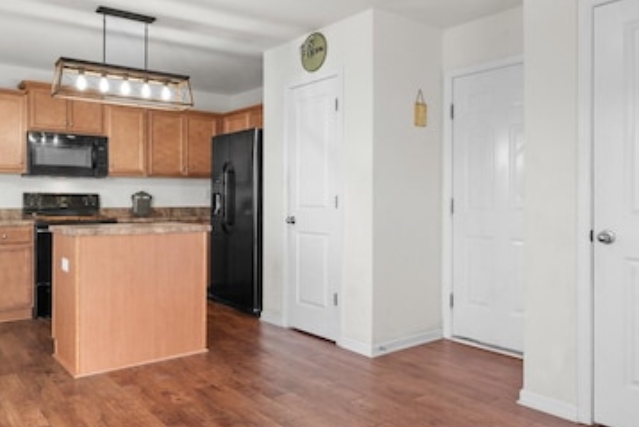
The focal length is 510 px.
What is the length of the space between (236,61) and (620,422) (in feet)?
13.9

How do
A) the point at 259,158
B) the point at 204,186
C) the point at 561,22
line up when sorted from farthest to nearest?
the point at 204,186, the point at 259,158, the point at 561,22

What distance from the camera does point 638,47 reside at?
99.8 inches

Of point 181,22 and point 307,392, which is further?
point 181,22

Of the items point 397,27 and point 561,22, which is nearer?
point 561,22

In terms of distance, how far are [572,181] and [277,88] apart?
8.83ft

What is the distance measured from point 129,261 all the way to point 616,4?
3.12m

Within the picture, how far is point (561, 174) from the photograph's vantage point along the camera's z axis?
2.82 meters

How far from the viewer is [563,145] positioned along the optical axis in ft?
9.21

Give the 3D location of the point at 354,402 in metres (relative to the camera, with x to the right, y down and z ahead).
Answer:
(0.18, 1.05, 2.90)

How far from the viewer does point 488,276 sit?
4.05m

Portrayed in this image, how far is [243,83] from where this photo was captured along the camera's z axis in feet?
20.0

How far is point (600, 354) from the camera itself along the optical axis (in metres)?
2.70

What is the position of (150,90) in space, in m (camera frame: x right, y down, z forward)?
(-1.30, -0.94, 3.81)

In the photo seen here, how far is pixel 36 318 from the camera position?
4626 mm

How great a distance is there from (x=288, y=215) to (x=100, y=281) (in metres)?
1.77

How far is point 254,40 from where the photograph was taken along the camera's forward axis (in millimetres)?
4395

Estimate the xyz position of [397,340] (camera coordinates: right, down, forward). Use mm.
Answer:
(570, 954, 3947)

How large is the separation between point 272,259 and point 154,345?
1.44m

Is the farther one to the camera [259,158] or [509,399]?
[259,158]

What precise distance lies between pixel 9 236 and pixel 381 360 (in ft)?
11.3

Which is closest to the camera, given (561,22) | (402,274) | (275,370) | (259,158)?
(561,22)

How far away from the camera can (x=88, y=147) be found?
522 centimetres
